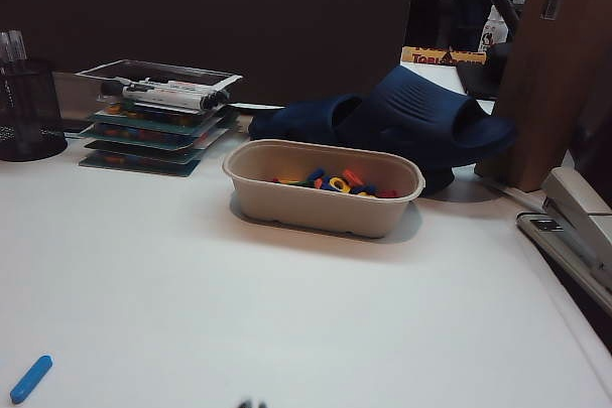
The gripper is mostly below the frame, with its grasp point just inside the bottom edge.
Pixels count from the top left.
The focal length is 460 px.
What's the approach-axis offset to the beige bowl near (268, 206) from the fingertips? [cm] about 31.0 centimetres
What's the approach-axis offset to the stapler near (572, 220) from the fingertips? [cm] about 28.8 centimetres
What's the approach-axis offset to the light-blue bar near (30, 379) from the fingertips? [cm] about 11.5 centimetres
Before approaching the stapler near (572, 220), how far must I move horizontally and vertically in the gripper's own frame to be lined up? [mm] right by 244 millimetres; down by 122 millimetres
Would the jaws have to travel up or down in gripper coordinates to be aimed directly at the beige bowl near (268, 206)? down
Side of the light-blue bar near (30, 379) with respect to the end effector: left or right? left
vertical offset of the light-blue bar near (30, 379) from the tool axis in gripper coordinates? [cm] down by 13.0 centimetres
